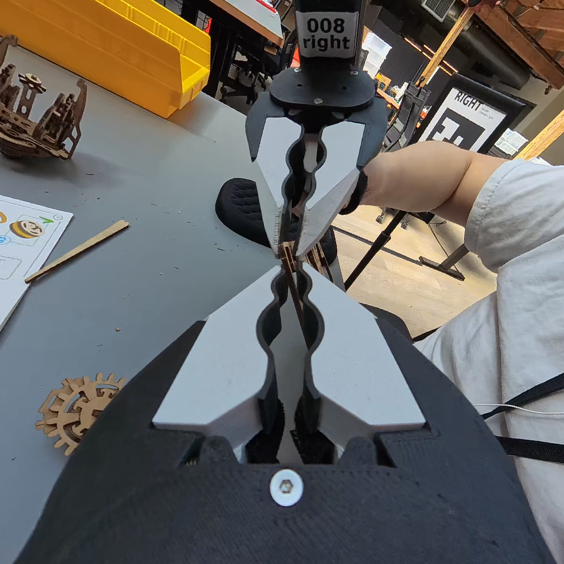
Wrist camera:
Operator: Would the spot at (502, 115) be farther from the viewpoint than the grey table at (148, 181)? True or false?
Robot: true
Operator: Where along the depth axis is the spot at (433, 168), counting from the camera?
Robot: 36.3 cm
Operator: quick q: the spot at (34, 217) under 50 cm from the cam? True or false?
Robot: true
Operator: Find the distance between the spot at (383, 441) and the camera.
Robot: 5.9 cm
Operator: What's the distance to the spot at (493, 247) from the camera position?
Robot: 35.8 cm
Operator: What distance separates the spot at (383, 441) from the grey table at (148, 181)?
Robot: 38.1 cm
